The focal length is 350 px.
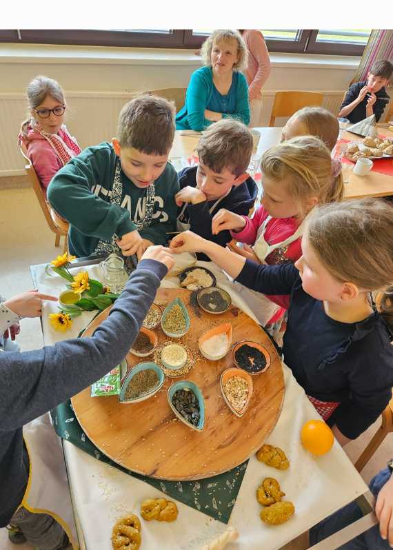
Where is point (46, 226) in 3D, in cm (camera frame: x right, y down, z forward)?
(-128, -42, 296)

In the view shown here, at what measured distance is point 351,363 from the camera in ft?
3.47

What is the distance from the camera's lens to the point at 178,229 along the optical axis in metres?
1.65

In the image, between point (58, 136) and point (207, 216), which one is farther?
point (58, 136)

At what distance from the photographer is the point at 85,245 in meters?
1.61

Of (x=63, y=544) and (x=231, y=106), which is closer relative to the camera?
(x=63, y=544)

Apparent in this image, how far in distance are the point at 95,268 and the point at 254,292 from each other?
0.73 metres

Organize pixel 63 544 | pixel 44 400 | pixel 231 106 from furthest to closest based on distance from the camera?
pixel 231 106 → pixel 63 544 → pixel 44 400

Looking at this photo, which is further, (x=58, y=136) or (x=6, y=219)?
(x=6, y=219)

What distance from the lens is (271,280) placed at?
4.44ft

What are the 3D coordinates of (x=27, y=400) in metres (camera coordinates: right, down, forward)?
(-0.32, 0.24, 0.65)

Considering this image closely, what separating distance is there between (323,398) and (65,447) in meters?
0.86

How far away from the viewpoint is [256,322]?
1.21m

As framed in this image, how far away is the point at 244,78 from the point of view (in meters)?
2.83

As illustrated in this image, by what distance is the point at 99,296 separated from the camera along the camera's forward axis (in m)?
1.16

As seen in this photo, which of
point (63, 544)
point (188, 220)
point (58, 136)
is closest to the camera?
point (63, 544)

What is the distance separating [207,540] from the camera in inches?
28.9

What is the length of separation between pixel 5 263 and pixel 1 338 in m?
1.62

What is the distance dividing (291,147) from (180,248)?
23.4 inches

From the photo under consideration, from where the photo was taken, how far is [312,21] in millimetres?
234

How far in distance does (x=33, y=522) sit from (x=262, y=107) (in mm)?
4078

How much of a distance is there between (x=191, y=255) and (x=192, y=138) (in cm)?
137

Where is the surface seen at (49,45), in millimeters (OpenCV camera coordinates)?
(-1268, -1981, 2977)
